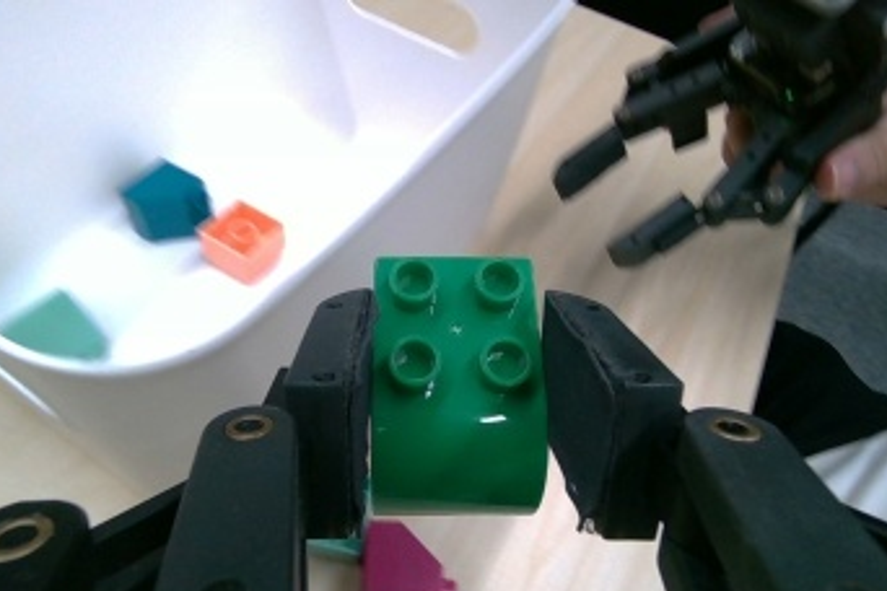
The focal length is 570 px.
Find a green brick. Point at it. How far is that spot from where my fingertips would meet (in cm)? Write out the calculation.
Where the fingertips would meet: at (460, 348), depth ≈ 11.4 cm
Green brick: at (460, 460), depth ≈ 8.7 cm
Forward = object depth - fingertip depth = 8.7 - 11.4 = -2.7 cm
Right of the fingertips ≈ -0.2 cm
Down from the fingertips ≈ 1.5 cm
Straight-line distance = √(forward² + right² + down²) = √((-2.7)² + (-0.2)² + 1.5²) = 3.1 cm
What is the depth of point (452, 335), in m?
0.093
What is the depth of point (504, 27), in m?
0.273
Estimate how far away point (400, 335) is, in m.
0.093
